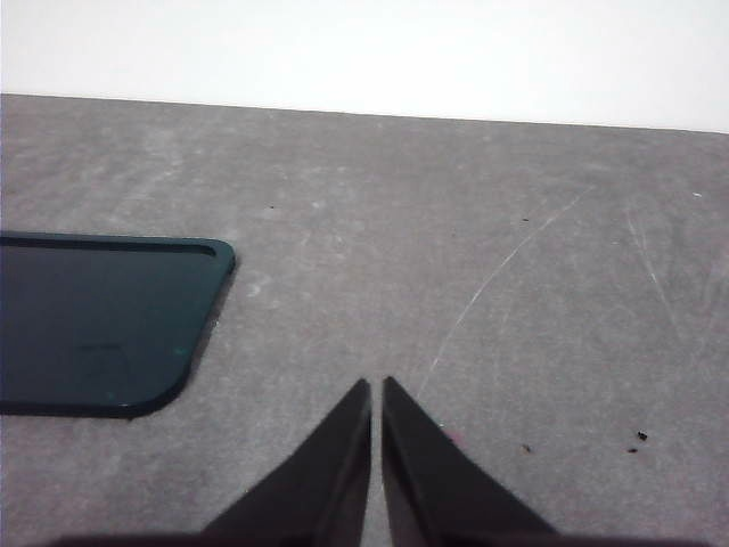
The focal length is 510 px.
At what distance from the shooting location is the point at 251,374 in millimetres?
284

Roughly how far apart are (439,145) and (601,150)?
19.8cm

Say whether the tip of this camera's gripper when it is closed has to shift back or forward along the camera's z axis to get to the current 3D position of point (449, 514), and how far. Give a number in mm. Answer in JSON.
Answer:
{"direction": "back", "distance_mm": 53}

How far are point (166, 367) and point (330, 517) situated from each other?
0.751ft

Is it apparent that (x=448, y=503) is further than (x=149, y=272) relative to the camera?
No

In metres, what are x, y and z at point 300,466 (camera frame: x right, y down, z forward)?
(-0.012, 0.031, 0.083)

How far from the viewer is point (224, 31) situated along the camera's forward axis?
0.633m

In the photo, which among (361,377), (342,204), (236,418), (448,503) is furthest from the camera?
(342,204)

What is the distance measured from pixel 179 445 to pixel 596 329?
10.06 inches

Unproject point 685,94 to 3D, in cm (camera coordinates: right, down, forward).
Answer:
(40.4, -23.1, 67.0)

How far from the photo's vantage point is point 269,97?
2.223ft

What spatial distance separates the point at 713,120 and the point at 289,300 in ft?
2.149

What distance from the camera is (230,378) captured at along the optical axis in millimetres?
279

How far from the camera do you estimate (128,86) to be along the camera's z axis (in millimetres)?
671

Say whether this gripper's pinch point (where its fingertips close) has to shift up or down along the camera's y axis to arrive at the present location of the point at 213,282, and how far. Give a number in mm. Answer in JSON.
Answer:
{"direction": "up", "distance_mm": 23}

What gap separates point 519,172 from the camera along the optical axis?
0.550 meters

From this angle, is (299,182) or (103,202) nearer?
(103,202)

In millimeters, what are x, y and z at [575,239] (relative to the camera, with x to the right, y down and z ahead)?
(170, -27, 433)

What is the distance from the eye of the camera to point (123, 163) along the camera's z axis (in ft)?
1.676

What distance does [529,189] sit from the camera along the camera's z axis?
51.4 centimetres

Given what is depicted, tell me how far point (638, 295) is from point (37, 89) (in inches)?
29.32

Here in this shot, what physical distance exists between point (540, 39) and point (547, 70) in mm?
39

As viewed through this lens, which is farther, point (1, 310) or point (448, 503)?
point (1, 310)

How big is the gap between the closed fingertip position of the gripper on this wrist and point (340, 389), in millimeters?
159

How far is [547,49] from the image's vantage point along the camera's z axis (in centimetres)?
64.2

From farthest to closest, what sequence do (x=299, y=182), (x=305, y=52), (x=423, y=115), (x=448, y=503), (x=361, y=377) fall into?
(x=423, y=115) > (x=305, y=52) > (x=299, y=182) > (x=361, y=377) > (x=448, y=503)

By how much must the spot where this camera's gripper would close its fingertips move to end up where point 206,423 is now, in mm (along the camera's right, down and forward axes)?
(-83, 45, 131)
